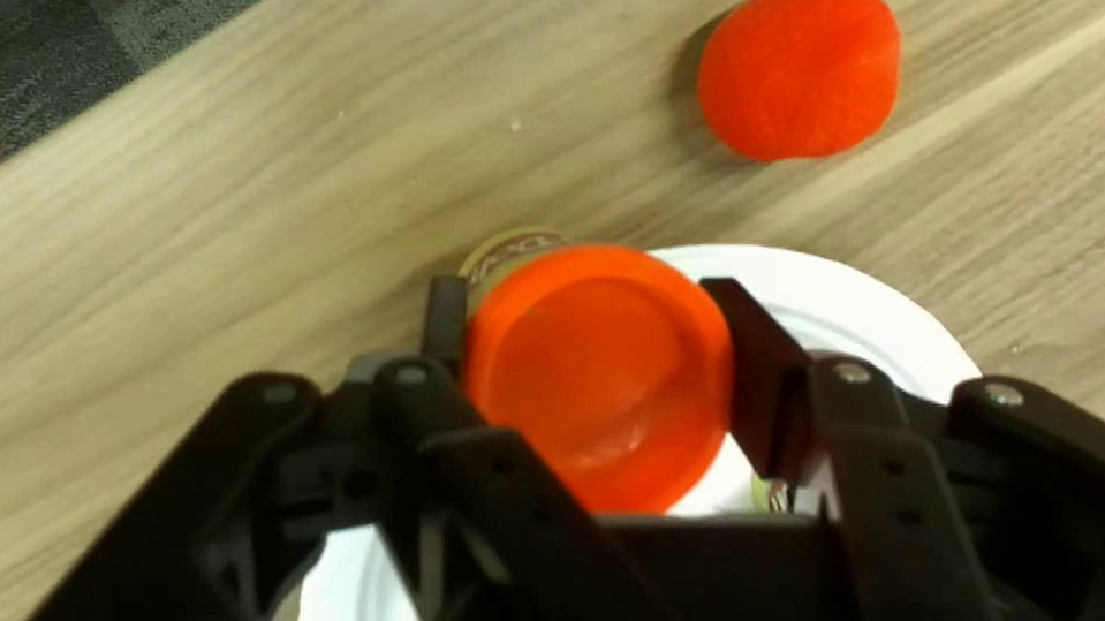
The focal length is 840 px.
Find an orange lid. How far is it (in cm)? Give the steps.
Location: (597, 369)
Edge pixels: (507, 277), (712, 458)
Size in the image = sqrt((712 - 507)**2 + (458 - 277)**2) = 273 px
Actual size ~ 4.9 cm
Depth = focal length * actual size / size in the image = 840 * 4.9 / 273 = 15.1 cm
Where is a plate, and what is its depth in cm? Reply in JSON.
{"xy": [844, 313], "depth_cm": 23.1}
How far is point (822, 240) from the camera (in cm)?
24.4
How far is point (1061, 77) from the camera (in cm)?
24.1
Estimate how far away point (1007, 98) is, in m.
0.241
